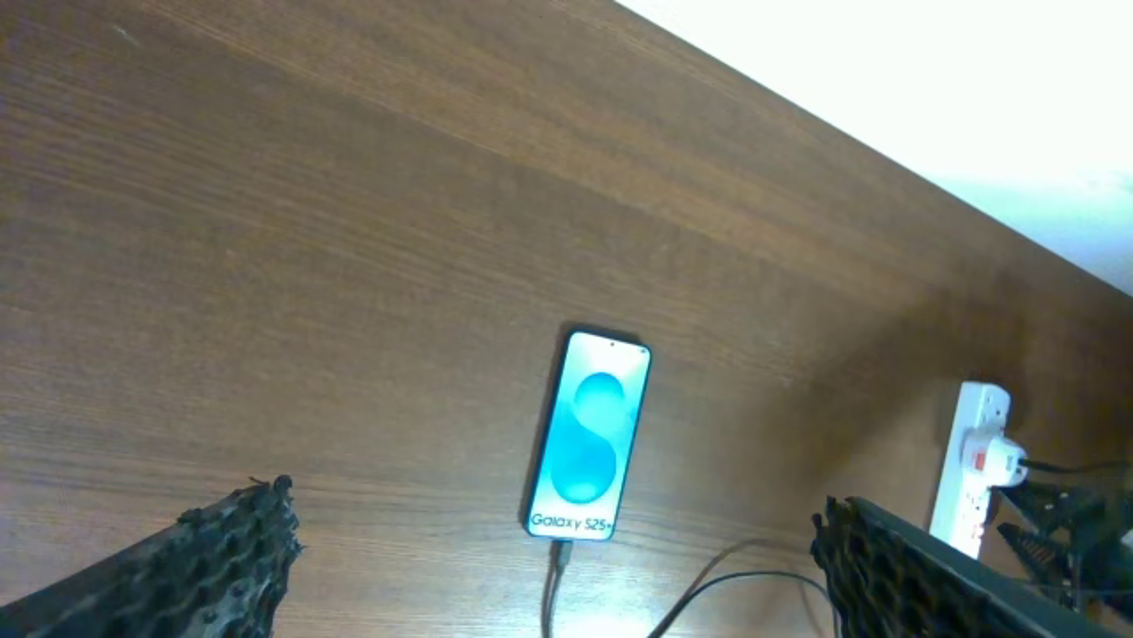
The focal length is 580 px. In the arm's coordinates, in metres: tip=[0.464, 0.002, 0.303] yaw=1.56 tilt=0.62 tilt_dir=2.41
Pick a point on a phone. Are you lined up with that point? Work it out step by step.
Phone: pixel (604, 371)
Where the gripper would land if lowered straight down: (365, 367)
Offset right in the image ≈ 0.175 m
Offset up in the image ≈ -0.007 m
Image right, in the arm's axes = (cos(yaw), sin(yaw)) = (cos(1.56), sin(1.56)) = (0.011, 1.000)
Image up, in the arm's axes = (-sin(yaw), cos(yaw)) = (-1.000, 0.011)
Move = offset right * image right + offset up * image up = 0.175 * (0.011, 1.000) + (-0.007) * (-1.000, 0.011) = (0.009, 0.175) m
New position = tip + move = (0.464, 0.002) + (0.009, 0.175) = (0.473, 0.177) m
Length of the move = sqrt(0.009^2 + 0.175^2) = 0.175 m
Lined up (within 0.02 m)? 0.175 >= 0.02, so no
